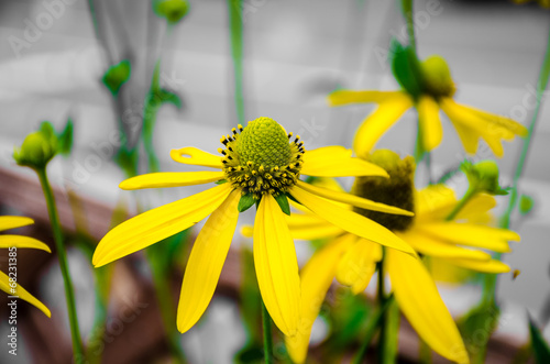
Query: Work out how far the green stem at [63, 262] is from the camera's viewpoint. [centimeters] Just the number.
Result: 17.8
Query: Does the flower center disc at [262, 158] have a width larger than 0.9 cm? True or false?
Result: true
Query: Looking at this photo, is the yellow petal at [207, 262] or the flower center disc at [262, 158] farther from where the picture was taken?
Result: flower center disc
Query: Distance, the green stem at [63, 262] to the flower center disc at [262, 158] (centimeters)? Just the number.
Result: 5.4
